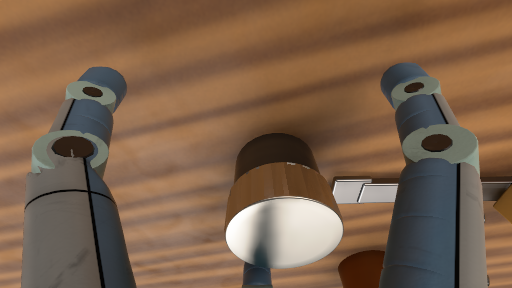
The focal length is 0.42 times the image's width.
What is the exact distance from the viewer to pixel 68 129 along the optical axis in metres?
0.071

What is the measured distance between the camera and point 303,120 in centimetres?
15.1

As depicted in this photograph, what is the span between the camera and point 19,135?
0.155 meters

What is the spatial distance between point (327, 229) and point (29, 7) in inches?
7.45

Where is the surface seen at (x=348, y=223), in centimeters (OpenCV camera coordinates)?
(8.7, 7.5, 21.2)

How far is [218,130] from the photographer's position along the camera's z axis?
0.506 ft

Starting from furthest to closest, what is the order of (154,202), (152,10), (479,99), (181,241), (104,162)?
(181,241), (154,202), (479,99), (152,10), (104,162)

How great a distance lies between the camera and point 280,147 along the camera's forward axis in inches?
5.56

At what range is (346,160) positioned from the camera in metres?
0.170

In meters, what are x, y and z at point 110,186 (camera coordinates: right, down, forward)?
(-0.118, 0.034, 0.182)

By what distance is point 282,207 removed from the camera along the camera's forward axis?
0.108 m

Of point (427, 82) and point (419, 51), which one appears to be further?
point (419, 51)

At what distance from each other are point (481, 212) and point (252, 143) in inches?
4.60

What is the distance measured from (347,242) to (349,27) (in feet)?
0.656

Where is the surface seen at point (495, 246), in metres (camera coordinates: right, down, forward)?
(0.250, 0.107, 0.236)

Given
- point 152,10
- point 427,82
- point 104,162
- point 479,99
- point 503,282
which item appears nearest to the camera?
point 104,162

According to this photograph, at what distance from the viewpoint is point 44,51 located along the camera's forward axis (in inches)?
4.92

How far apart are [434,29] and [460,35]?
0.016 m

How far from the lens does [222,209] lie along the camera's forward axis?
199 millimetres

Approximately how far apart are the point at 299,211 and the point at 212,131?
0.261 feet

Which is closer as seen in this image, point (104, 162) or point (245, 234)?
point (104, 162)

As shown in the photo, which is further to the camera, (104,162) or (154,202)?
(154,202)

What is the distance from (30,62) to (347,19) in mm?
178
